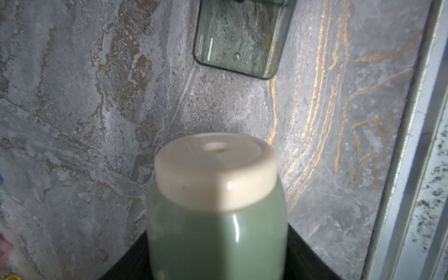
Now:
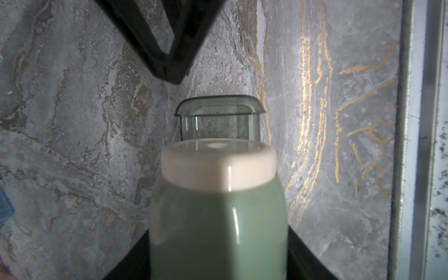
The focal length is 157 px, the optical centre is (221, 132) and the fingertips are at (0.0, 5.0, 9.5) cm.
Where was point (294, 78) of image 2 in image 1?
[308, 61]
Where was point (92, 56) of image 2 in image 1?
[83, 16]
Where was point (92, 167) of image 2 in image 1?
[86, 140]
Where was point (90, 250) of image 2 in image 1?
[86, 222]
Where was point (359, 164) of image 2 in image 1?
[359, 155]
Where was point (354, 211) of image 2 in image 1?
[347, 198]
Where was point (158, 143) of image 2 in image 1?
[158, 120]
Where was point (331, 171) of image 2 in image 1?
[331, 160]
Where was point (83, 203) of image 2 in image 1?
[77, 176]
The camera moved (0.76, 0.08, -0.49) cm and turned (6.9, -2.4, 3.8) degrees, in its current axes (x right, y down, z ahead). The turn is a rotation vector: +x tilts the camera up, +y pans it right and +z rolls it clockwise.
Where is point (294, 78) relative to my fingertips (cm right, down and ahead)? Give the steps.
In image 1: (308, 61)
Lens distortion: small
Corrected for the turn = (308, 61) rotated by (-6.9, 2.4, -3.8) degrees = (308, 76)
Parallax in x = 308 − 294 = 14 px
Pixels from centre = 308 − 221 = 87 px
Depth = (focal length × move right − pixels from centre × move ahead) / parallax = (157 × 0.76 − 87 × (-0.49)) / 14 = (119.32 − (-42.63)) / 14 = 161.95 / 14 = 11.6 cm
Right of the camera ≈ 5.5 cm
Down from the camera ≈ -3.8 cm
From the fingertips = (right, down, depth) − fingertips = (5.5, -3.8, 11.6) − (0.0, 5.0, 9.5) = (5.5, -8.8, 2.1) cm
Would the fingertips close on that exact spot? no
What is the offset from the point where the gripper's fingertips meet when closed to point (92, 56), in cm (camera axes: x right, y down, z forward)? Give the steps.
In image 1: (83, 16)
Lens distortion: small
Corrected for the turn = (83, 16) rotated by (-6.9, 2.4, -3.8) degrees = (97, 54)
Parallax in x = 97 − 92 = 5 px, too small to triangulate
Estimated depth ≈ 12.8 cm
Right of the camera ≈ -10.5 cm
Down from the camera ≈ -5.8 cm
From the fingertips = (right, down, depth) − fingertips = (-10.5, -5.8, 12.8) − (0.0, 5.0, 9.5) = (-10.5, -10.8, 3.3) cm
Would the fingertips close on that exact spot? no
